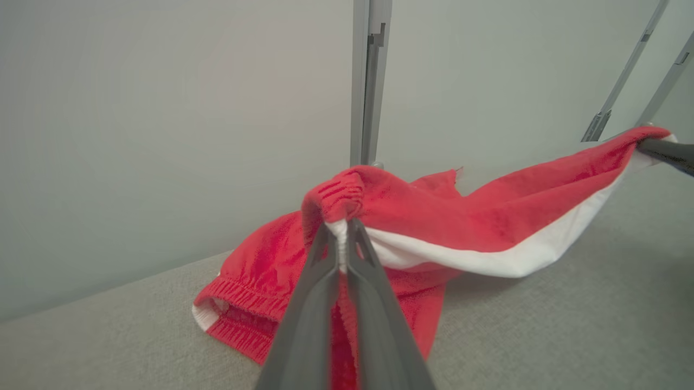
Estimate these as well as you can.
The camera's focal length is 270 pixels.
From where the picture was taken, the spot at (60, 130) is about 289 millimeters away.
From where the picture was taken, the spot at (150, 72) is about 307 millimeters away.
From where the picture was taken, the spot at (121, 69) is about 291 millimeters away.
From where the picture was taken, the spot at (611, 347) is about 159 millimeters away.
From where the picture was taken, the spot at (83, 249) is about 368 millimeters away.
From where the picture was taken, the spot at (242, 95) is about 372 millimeters away.
